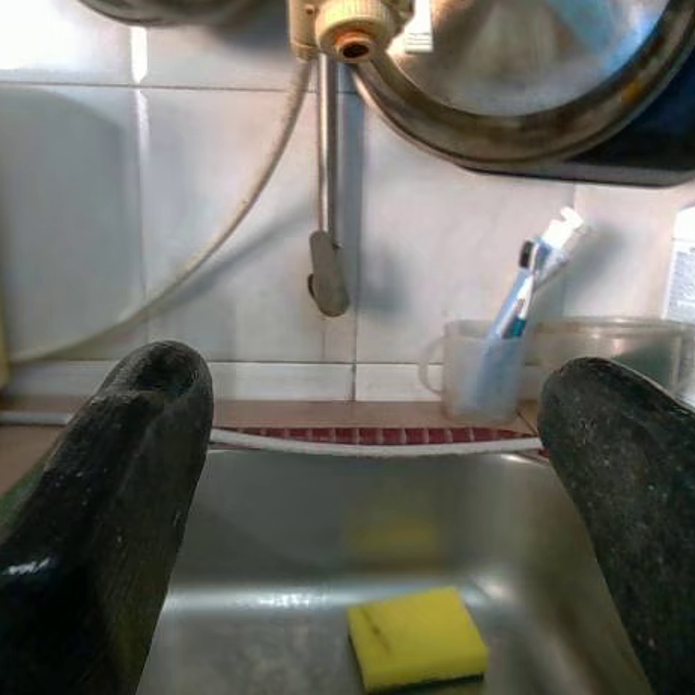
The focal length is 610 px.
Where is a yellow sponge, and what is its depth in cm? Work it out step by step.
Location: (415, 640)
Edge pixels: (354, 651), (475, 629)
Apparent size = √((475 - 354)² + (651 - 629)²) = 123 px
Actual size ≈ 9.4 cm
Depth = focal length × actual size / apparent size = 610 × 9.4 / 123 = 46.6 cm
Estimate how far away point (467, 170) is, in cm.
51.9
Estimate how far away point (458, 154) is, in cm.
48.5
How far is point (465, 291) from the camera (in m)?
0.55
